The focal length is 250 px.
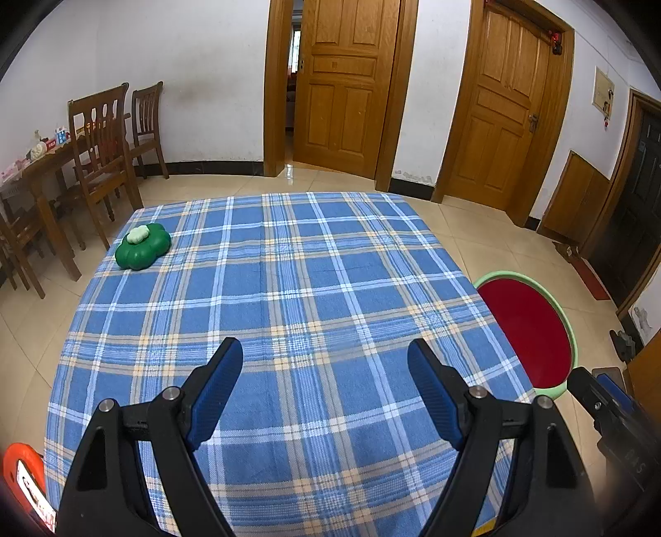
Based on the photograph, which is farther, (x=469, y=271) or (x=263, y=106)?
(x=263, y=106)

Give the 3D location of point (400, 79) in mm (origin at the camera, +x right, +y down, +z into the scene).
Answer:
(481, -1275, 1269)

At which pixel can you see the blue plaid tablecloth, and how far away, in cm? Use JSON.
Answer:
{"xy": [289, 289], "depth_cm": 29.0}

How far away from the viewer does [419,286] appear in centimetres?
30.9

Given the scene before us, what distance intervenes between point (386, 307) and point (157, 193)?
2.136 metres

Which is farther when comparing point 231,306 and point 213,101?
point 213,101

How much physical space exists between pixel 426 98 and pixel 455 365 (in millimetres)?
1752

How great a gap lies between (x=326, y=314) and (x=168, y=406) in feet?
0.699

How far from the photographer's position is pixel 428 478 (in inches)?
5.65

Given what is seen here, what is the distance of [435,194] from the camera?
1.787 metres

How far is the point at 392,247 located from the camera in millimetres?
364

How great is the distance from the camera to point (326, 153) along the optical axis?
2019 mm

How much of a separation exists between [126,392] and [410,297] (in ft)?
1.089

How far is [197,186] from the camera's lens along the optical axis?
1.749 metres

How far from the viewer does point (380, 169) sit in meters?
1.766

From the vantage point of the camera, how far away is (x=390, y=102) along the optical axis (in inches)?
57.15

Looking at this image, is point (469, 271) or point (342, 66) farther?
point (342, 66)

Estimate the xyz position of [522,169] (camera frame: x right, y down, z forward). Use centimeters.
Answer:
(175.2, -92.8, 164.4)
